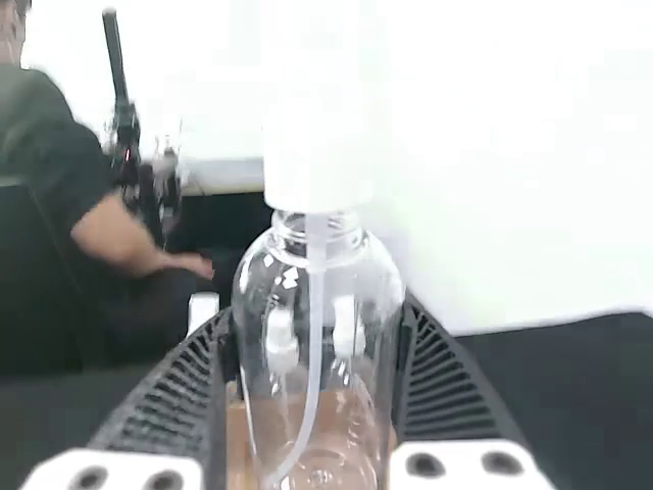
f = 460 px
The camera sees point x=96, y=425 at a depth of 15.1 inches.
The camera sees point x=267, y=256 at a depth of 4.5 inches.
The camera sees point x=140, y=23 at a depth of 62.7 inches.
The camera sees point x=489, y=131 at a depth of 31.2 inches.
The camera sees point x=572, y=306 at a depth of 25.9 inches.
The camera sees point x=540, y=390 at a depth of 15.6 inches.
